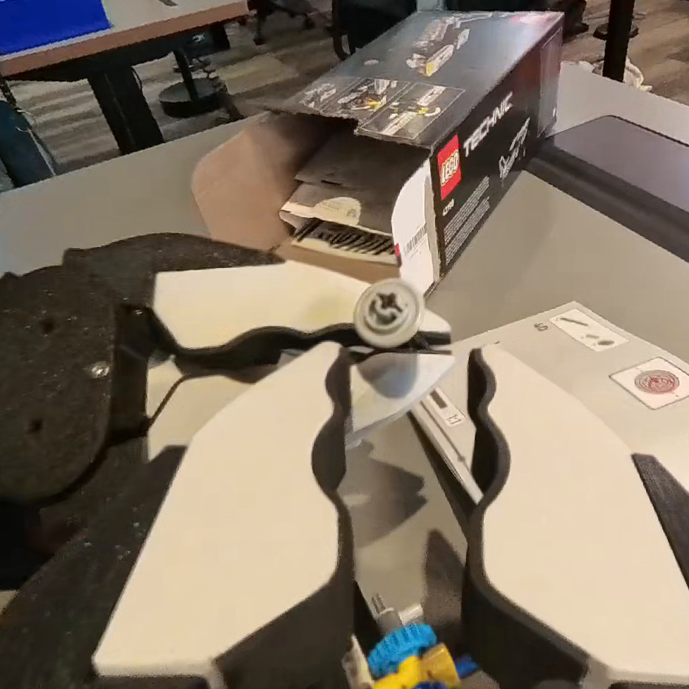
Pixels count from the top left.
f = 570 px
camera depth of point (291, 27) ... 439.1 centimeters
measured depth of point (326, 369) ... 11.6 centimeters
closest to lens, point (486, 50) or point (424, 353) ... point (424, 353)
